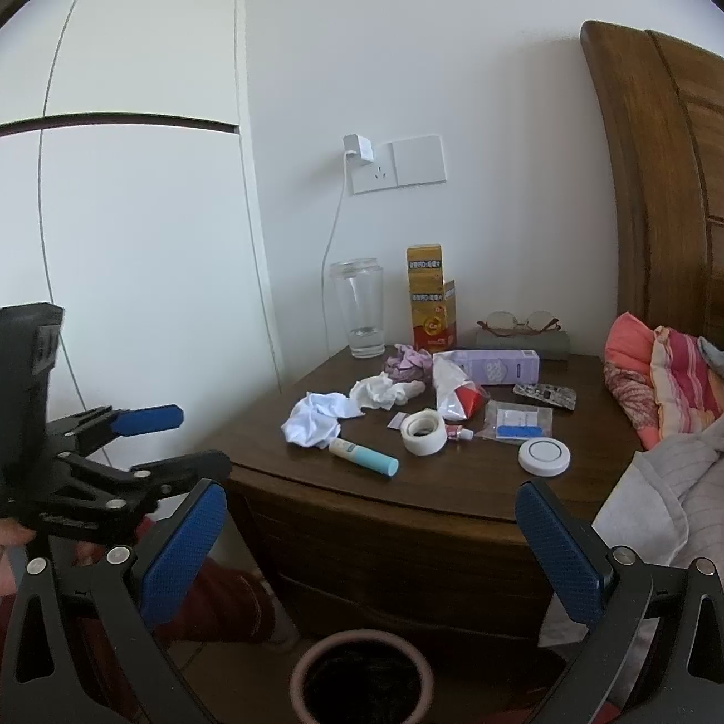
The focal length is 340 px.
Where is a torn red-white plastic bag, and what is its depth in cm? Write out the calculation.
Pixel: (458, 395)
Opposite edges: (432, 373), (473, 413)
Size in pixels = sqrt((473 - 432)^2 + (413 - 373)^2) = 57 px
True size ≈ 6.5 cm
Distance from the camera = focal length * true size / size in pixels = 340 * 6.5 / 57 = 38.8 cm
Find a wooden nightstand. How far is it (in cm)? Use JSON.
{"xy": [424, 554], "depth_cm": 26.9}
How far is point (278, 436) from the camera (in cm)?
38.2
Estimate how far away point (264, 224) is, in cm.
65.7
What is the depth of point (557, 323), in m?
0.508
